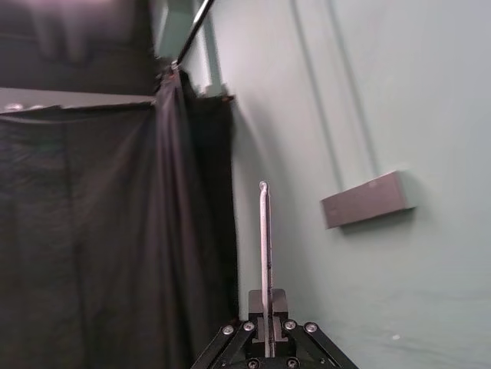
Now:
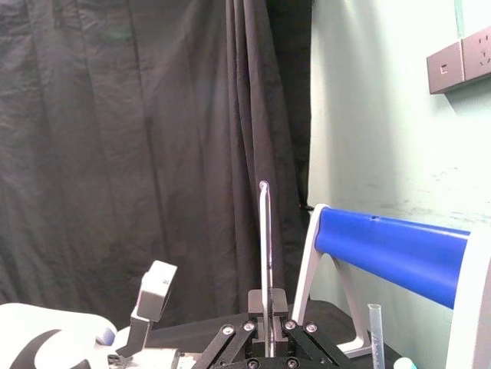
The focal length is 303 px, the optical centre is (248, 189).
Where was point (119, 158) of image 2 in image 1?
[41, 290]
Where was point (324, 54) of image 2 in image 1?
[244, 179]
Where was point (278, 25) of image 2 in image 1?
[204, 158]
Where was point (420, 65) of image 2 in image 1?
[318, 202]
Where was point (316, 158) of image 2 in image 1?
[245, 270]
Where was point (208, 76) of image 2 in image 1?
[140, 202]
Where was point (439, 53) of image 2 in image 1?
[328, 198]
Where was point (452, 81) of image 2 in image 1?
[340, 221]
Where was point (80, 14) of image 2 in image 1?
[12, 149]
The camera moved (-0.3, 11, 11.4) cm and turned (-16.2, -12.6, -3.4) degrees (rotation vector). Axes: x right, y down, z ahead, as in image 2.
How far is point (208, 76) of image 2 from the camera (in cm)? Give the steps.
Same point in image 1: (140, 202)
Lens distortion: small
Without the rotation = (140, 202) rotated by (16.2, 12.6, 3.4) degrees = (211, 112)
Parallax in y = 112 - 76 = 36 px
Pixels from centre = 112 - 189 = -77 px
Depth = (focal length · move down - pixels from centre · move ahead) / parallax = (303 · 11 - (-77) · 11.4) / 36 = (3333 - (-877.8)) / 36 = 4210.8 / 36 = 117.0 cm
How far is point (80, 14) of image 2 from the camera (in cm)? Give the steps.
Same point in image 1: (12, 149)
Lens distortion: small
Without the rotation = (12, 149) rotated by (16.2, 12.6, 3.4) degrees = (96, 56)
Parallax in y = 56 - 14 = 42 px
Pixels from centre = 56 - 189 = -133 px
Depth = (focal length · move down - pixels from centre · move ahead) / parallax = (303 · 11 - (-133) · 11.4) / 42 = (3333 - (-1516.2)) / 42 = 4849.2 / 42 = 115.5 cm
